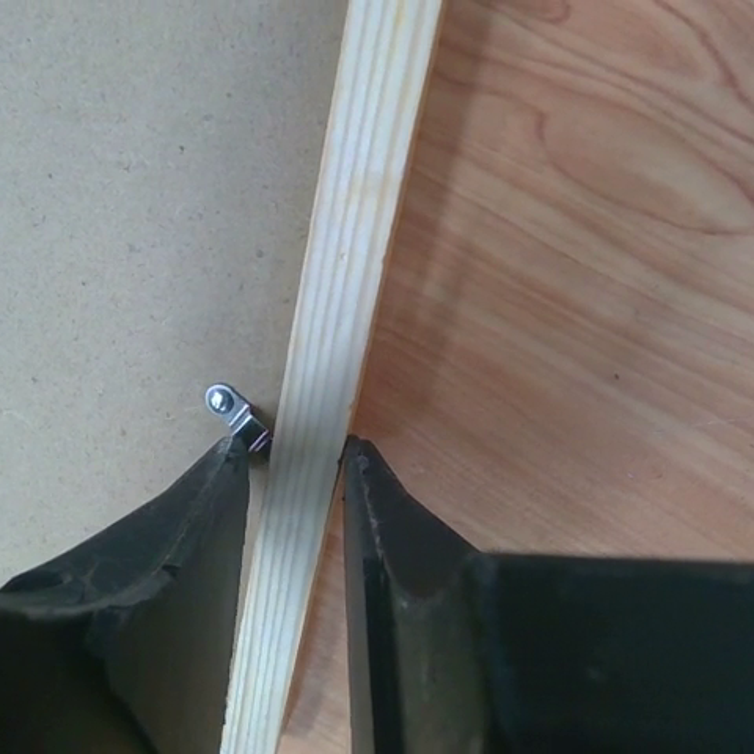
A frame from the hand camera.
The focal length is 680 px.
The board at column 674, row 380: nearer than 3 cm to the end effector's fingertips?
a. Yes b. No
b

To grab the small metal clip at column 225, row 401, do I steer left or right?
a. left b. right
a

Forward gap along the tool axis between gripper tips and the small metal clip at column 225, row 401? Round it.
1 cm

